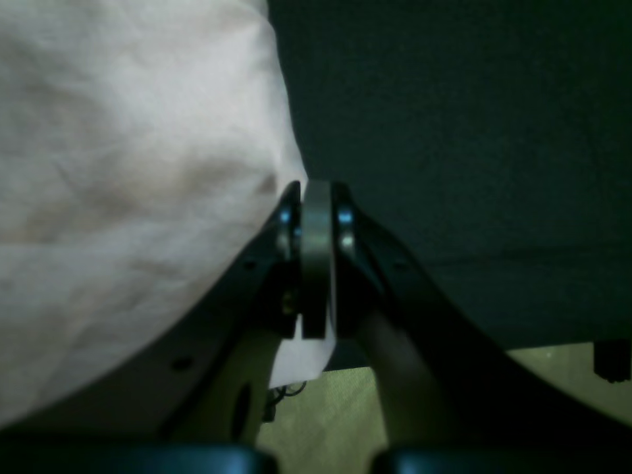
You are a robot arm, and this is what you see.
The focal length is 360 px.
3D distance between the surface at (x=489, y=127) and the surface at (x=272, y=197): 123 mm
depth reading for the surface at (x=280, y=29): 182 mm
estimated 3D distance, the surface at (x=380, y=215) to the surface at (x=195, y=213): 97 mm
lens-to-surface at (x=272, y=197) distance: 184 mm
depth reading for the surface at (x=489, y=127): 194 mm
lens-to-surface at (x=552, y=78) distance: 193 mm
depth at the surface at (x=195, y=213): 185 mm
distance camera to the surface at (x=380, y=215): 196 mm
